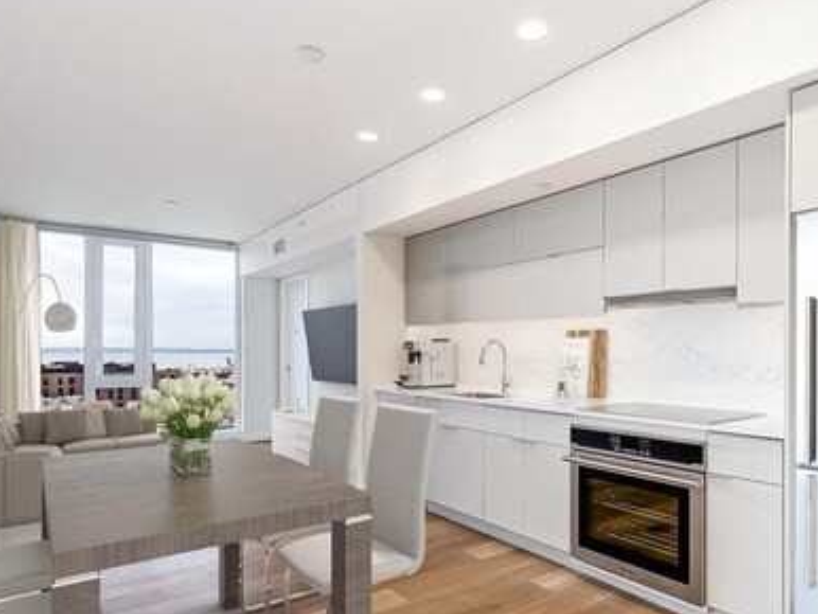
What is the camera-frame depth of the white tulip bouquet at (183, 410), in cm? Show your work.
Edge pixels: (140, 406), (238, 406)
Actual size across the view: about 36.0 cm
Size in pixels = 238 - 140 = 98 px
Focal length: about 580 px
Depth = focal length * actual size / size in pixels = 580 * 36.0 / 98 = 213.1 cm
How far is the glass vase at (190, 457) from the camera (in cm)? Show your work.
Edge pixels: (168, 457), (212, 457)
Actual size across the view: about 16.1 cm
Size in pixels = 212 - 168 = 44 px
Depth = focal length * actual size / size in pixels = 580 * 16.1 / 44 = 212.2 cm
